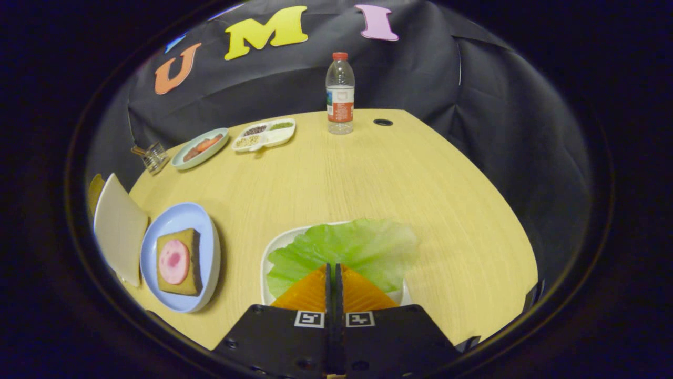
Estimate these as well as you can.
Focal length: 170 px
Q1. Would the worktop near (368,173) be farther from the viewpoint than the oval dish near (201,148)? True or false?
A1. false

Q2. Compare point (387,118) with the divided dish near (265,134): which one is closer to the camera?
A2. the divided dish near (265,134)

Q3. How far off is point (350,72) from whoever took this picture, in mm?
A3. 268 millimetres

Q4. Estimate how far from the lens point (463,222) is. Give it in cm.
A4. 19.6 centimetres

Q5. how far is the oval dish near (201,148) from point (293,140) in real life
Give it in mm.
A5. 297 millimetres

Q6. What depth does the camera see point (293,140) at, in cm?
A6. 37.8 centimetres

